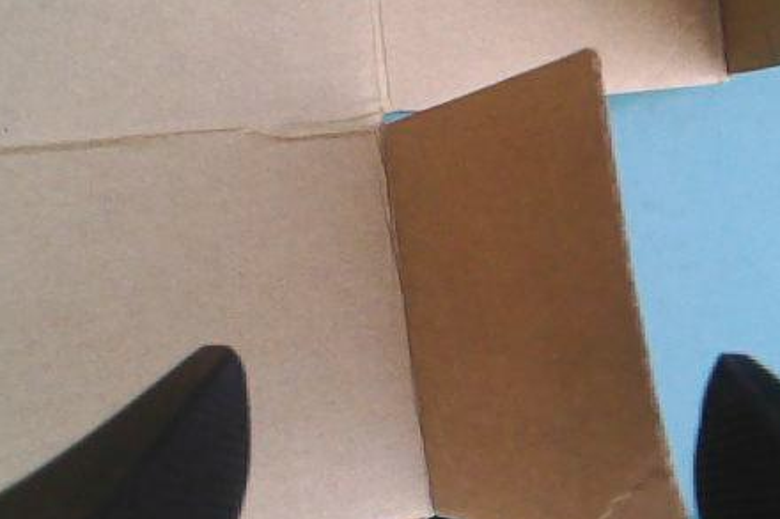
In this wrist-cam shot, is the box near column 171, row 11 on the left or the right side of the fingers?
left
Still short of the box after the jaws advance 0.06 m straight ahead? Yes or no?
yes
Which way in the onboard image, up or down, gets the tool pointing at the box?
up
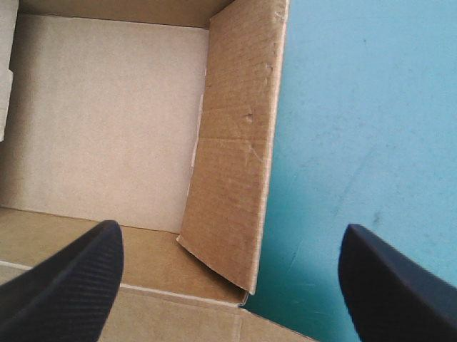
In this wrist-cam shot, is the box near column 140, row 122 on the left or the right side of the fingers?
left
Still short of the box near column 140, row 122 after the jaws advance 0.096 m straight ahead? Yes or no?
yes
